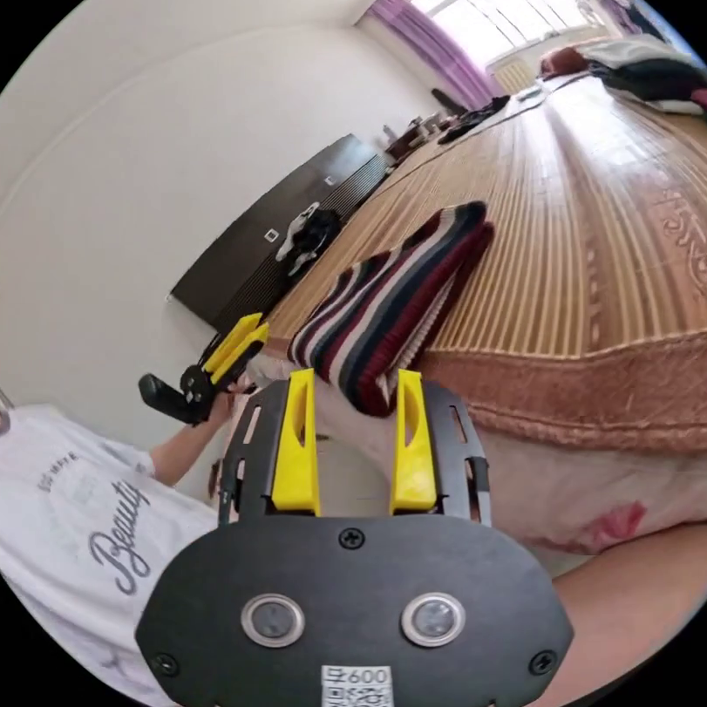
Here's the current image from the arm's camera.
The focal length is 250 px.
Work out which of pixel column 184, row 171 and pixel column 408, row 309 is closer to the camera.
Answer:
pixel column 408, row 309
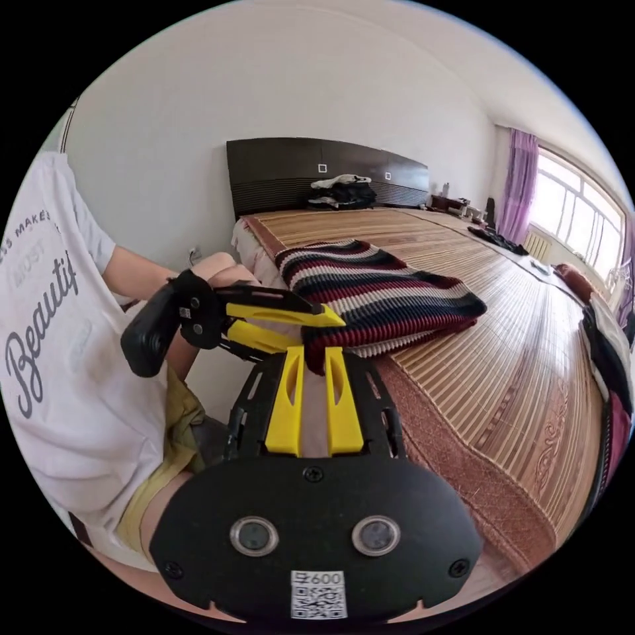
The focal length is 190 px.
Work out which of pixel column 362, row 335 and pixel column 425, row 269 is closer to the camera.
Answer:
pixel column 362, row 335
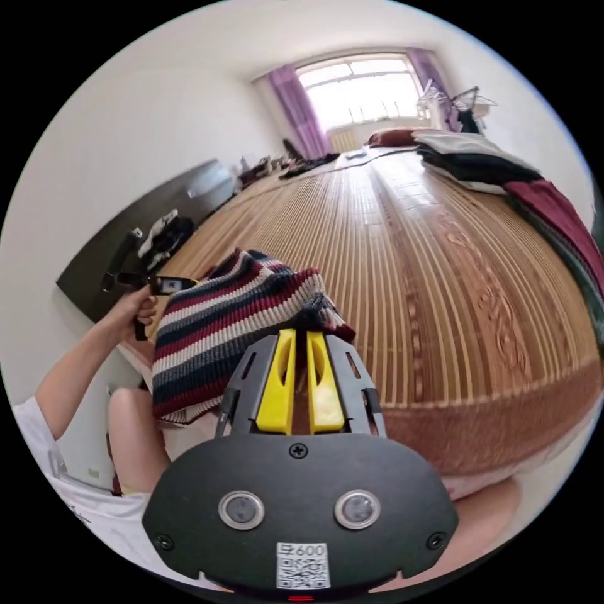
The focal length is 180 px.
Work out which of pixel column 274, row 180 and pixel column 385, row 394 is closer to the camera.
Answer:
pixel column 385, row 394
